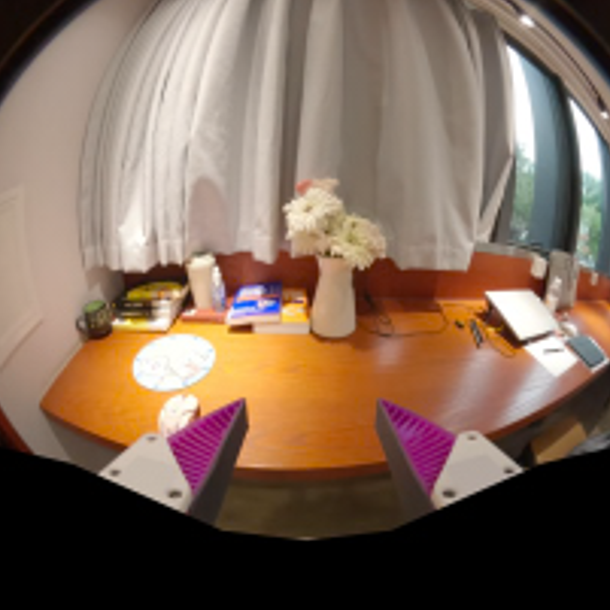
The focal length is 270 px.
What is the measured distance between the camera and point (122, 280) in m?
0.82

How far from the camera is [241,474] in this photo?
363 millimetres

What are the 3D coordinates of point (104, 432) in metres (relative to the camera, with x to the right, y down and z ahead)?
(-0.392, 0.252, 0.354)

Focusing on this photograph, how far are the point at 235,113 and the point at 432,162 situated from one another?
21.71 inches

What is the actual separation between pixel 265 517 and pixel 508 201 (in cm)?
164.3

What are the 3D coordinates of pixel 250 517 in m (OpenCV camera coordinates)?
(-0.247, 0.956, 0.875)

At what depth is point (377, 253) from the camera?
55.8 centimetres

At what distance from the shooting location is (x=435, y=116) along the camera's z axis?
540mm

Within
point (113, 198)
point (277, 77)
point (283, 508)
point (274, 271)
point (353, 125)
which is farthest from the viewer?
point (283, 508)

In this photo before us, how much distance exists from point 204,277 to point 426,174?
680mm

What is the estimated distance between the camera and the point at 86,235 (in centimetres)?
56.8

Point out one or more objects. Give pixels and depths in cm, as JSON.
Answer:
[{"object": "wooden desk", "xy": [301, 393], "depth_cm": 51.8}]

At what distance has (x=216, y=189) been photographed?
2.037ft

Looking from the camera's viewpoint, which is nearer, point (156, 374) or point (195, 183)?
point (156, 374)

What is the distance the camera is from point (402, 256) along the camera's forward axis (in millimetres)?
694

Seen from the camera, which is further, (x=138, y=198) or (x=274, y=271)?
(x=274, y=271)

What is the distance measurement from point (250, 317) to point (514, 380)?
0.73m

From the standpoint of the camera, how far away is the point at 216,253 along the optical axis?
2.467ft
